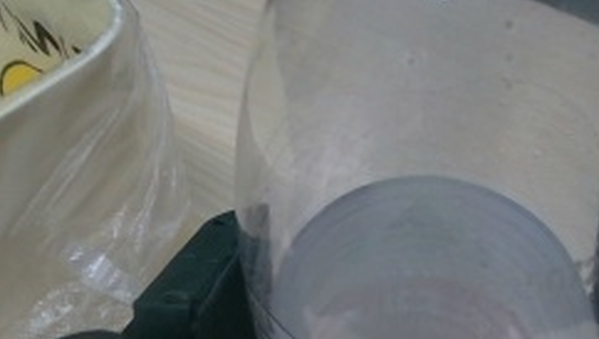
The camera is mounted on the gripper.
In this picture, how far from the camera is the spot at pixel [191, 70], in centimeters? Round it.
approx. 39 centimeters
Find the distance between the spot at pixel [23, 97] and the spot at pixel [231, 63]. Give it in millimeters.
approx. 256 millimeters
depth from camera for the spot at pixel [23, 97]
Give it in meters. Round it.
approx. 0.14 meters
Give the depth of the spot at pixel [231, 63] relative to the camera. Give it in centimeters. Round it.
approx. 39 centimeters
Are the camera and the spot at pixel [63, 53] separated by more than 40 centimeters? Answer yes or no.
no
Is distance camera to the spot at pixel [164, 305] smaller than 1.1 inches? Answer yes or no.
no
